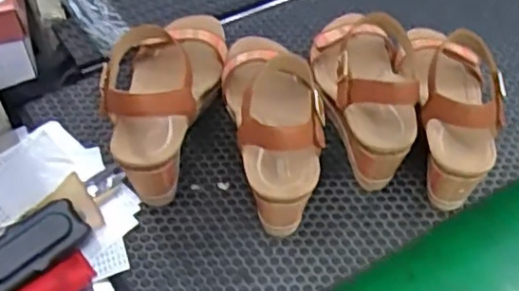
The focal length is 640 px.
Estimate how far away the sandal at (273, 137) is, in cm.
63.1
